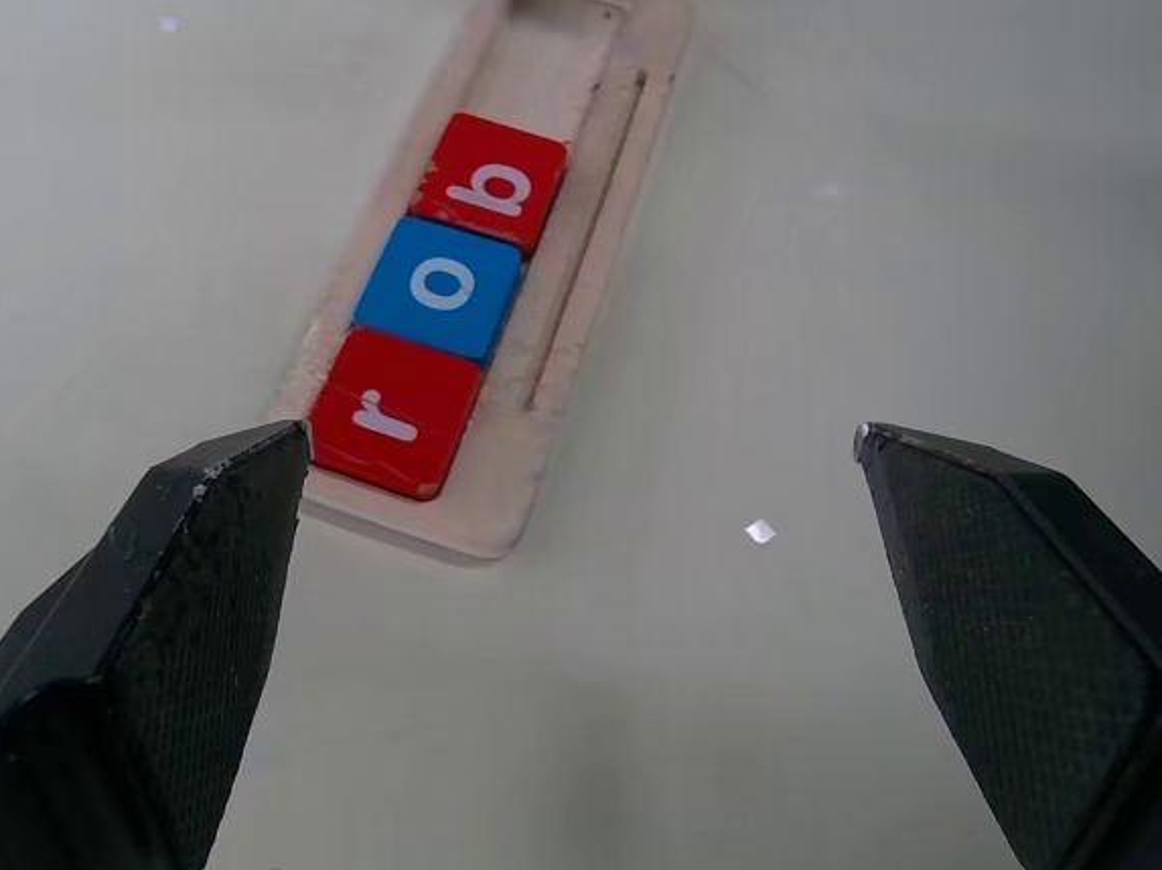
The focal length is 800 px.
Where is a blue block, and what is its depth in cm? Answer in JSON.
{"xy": [443, 286], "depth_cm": 18.0}
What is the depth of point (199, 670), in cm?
6.8
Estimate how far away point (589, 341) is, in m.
0.18
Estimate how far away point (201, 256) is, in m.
0.19
